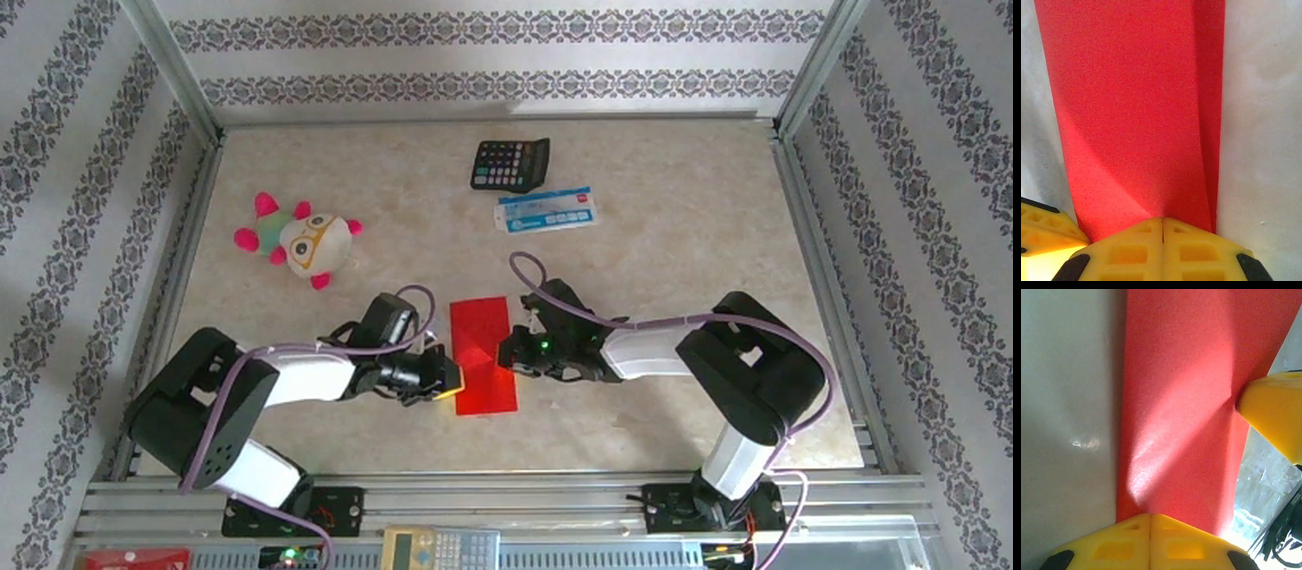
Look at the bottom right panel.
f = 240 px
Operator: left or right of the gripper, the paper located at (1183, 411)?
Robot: right
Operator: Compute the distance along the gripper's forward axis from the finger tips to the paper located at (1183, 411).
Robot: ~1.1 centimeters
